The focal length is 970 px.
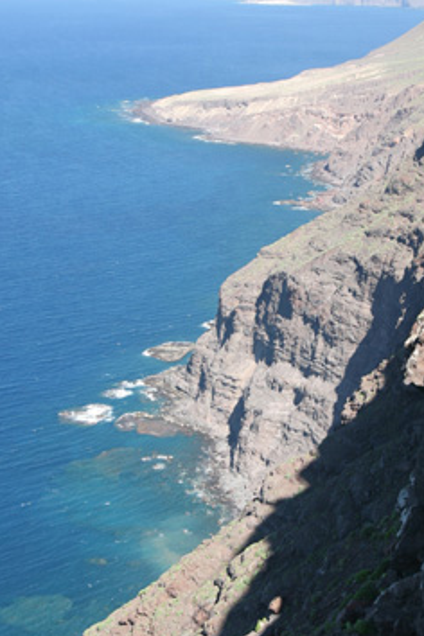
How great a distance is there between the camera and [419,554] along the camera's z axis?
3383cm

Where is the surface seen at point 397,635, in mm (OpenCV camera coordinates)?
(5924, 10087, 30687)

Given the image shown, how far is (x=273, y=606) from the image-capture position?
156 feet

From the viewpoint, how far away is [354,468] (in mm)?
57199

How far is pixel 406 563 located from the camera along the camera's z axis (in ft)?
113

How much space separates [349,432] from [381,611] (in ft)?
103

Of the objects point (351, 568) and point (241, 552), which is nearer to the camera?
point (351, 568)

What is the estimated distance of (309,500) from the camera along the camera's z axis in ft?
198

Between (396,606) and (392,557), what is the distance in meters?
3.43

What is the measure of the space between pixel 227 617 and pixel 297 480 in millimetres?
14570

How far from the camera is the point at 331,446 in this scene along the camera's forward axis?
64.5 m

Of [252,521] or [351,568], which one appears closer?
[351,568]

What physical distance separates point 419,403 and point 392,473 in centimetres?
486

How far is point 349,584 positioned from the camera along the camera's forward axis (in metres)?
39.9

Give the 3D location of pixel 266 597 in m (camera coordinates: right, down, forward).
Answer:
(2.92, 14.75, 51.32)

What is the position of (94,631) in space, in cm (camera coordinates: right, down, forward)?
(-726, 1949, 6118)

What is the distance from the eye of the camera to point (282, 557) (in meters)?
54.9

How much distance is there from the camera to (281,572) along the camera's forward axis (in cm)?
5331

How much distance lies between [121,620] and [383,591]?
1173 inches

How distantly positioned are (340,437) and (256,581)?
12833 mm
